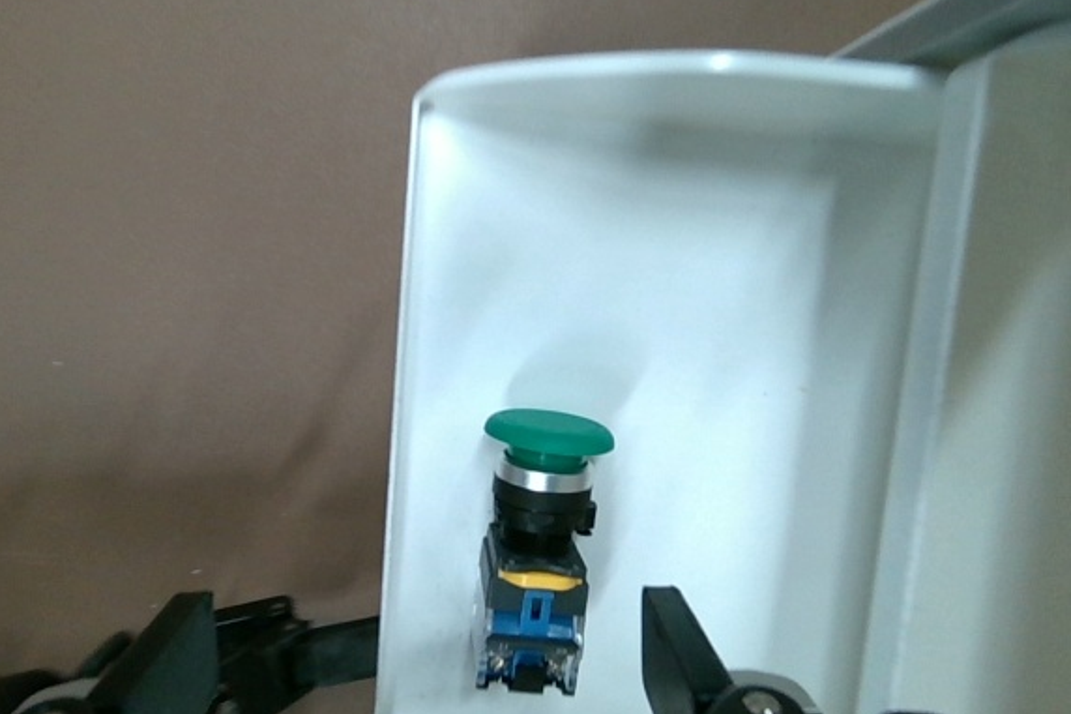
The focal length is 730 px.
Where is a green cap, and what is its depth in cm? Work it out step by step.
Position in the image: (549, 439)
Edges: (488, 433), (610, 450)
Apparent span = √((610 - 488)² + (450 - 433)²) = 123 px
True span ≈ 3.5 cm
Depth = focal length × true span / apparent span = 730 × 3.5 / 123 = 20.8 cm
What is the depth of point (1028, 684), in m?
0.16
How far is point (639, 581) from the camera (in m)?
0.24
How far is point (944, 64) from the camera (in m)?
0.17
